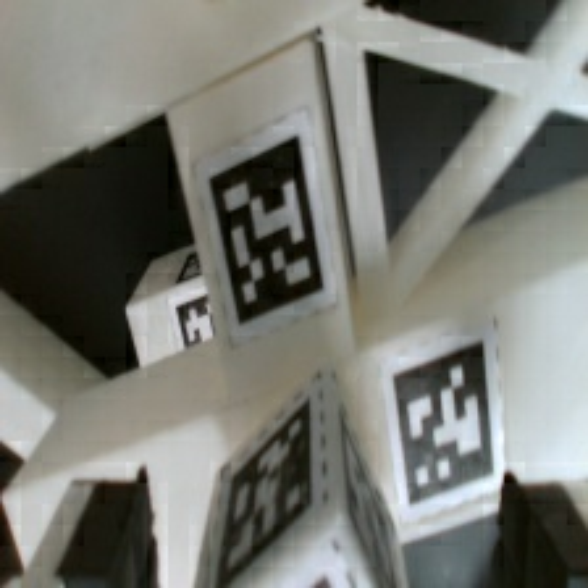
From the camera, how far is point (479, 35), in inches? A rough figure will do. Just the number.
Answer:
7
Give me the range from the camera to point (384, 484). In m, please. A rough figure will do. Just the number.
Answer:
0.10
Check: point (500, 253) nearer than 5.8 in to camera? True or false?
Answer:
True.
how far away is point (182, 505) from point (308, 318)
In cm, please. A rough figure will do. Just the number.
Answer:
4
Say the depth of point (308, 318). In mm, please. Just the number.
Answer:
95
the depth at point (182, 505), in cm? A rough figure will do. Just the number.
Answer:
10
